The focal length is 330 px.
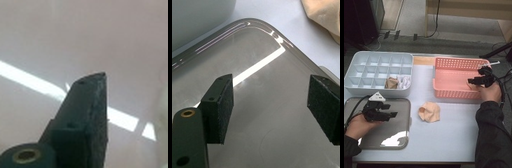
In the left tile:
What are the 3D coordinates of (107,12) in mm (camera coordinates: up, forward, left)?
(38, 179, -13)

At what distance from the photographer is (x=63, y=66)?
175mm

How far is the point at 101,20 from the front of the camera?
0.585 feet

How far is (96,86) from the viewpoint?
9.7cm

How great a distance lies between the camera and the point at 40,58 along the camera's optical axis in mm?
179

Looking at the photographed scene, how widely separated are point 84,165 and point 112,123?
0.08 m

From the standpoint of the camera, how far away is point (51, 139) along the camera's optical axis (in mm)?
76

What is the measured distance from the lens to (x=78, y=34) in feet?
0.59

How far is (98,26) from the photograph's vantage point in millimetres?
178

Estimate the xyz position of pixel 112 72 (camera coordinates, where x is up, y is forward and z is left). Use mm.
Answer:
(6, 167, -15)

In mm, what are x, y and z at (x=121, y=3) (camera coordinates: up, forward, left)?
(44, 179, -21)

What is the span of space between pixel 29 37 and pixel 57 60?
0.86 inches

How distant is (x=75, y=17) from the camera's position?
18.3 cm

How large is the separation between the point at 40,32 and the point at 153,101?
73 mm

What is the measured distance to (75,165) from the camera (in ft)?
0.25

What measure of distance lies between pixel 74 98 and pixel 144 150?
7.1cm

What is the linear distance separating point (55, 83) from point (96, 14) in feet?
0.14
